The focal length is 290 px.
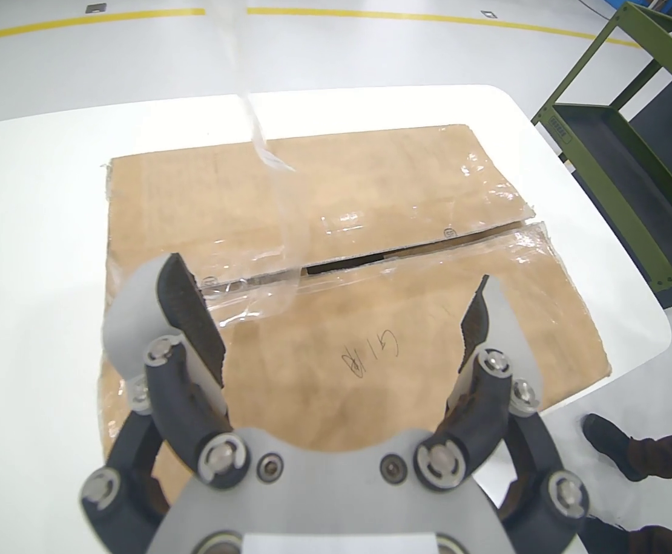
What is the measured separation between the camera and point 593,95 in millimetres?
1960

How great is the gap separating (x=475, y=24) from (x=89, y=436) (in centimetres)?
316.7

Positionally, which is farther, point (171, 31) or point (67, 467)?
point (171, 31)

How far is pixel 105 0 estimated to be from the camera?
156.8cm

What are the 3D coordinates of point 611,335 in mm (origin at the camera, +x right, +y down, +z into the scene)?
(395, 84, 399)

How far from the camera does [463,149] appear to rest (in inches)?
9.89

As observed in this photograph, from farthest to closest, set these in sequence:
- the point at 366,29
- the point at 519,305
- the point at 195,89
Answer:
the point at 366,29 > the point at 195,89 > the point at 519,305

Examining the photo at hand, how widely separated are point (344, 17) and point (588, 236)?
221.5 cm

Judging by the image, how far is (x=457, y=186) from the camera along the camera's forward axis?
0.230 metres

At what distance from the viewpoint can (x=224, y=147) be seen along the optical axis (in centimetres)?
21.7

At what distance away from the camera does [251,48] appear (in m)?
1.547

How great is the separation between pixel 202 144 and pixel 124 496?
463 millimetres

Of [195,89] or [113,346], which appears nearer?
[113,346]

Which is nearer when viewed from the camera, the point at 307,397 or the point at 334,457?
the point at 334,457

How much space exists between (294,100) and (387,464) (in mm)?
561

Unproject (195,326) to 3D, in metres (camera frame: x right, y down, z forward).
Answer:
(-0.049, 0.017, 0.101)

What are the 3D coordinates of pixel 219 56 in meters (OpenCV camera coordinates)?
(-0.640, -1.208, 1.480)

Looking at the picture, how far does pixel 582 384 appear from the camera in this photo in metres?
0.181

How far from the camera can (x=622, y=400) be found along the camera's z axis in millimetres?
1017

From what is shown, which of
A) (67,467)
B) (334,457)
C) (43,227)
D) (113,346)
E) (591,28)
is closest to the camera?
(334,457)

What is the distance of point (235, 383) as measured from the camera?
6.03 inches

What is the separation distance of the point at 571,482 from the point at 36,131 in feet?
2.147

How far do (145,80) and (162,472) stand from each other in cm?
181.3
